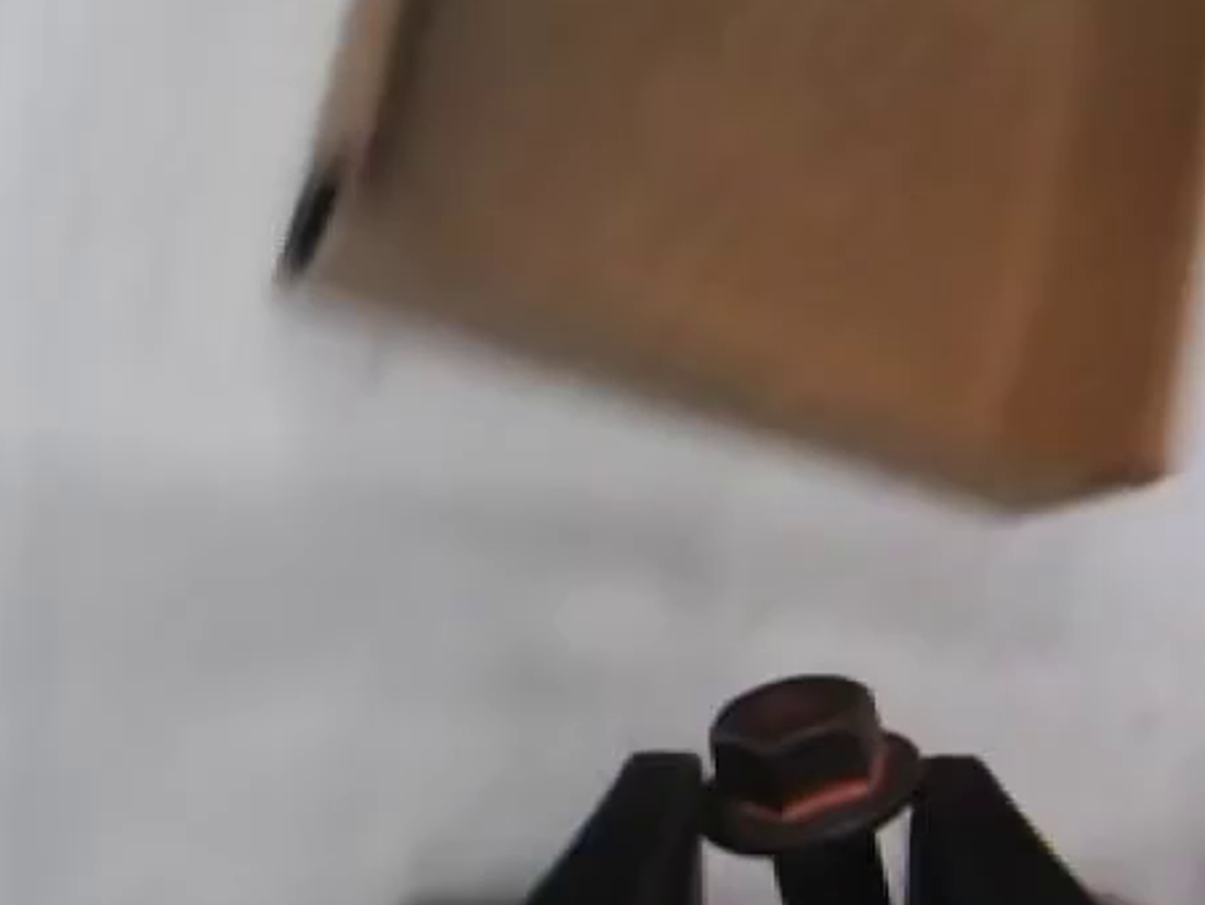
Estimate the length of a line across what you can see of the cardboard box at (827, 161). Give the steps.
Physical span ~ 15.1 cm
Opposite edges: (334, 82), (1198, 221)
Span in pixels = sqrt((1198 - 334)**2 + (221 - 82)**2) = 875 px
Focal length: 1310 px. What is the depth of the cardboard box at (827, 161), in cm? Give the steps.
Distance from the camera = focal length * physical span / span in pixels = 1310 * 15.1 / 875 = 22.6 cm
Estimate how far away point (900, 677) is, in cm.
23.8
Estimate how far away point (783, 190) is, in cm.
22.7
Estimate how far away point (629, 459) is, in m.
0.216
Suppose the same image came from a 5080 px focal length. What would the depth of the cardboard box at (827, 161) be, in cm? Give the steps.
Distance from the camera = focal length * physical span / span in pixels = 5080 * 15.1 / 875 = 87.7 cm
